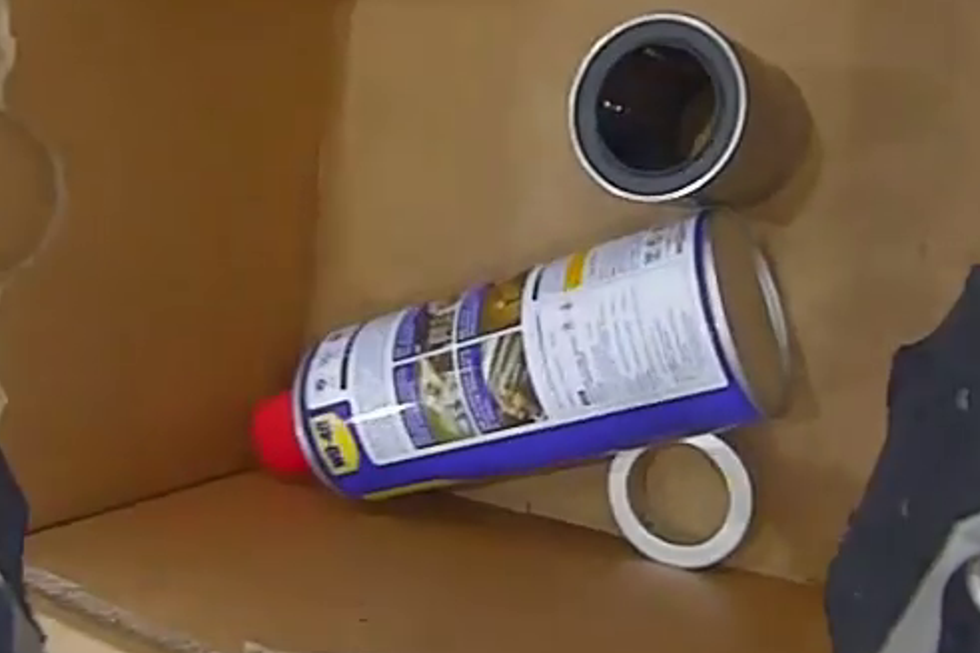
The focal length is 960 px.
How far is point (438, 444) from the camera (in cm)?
31.3
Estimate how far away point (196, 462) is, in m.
0.36
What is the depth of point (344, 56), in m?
0.40
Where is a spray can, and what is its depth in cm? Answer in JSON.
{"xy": [655, 334], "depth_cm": 26.9}
